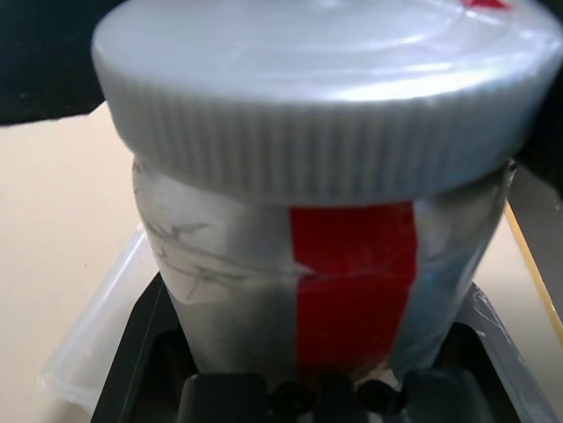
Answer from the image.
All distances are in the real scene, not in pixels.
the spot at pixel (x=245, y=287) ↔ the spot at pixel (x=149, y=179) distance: 2cm
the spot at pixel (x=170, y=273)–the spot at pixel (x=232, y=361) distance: 2cm
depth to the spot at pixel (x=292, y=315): 6cm
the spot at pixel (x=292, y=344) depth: 6cm
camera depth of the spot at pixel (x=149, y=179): 6cm
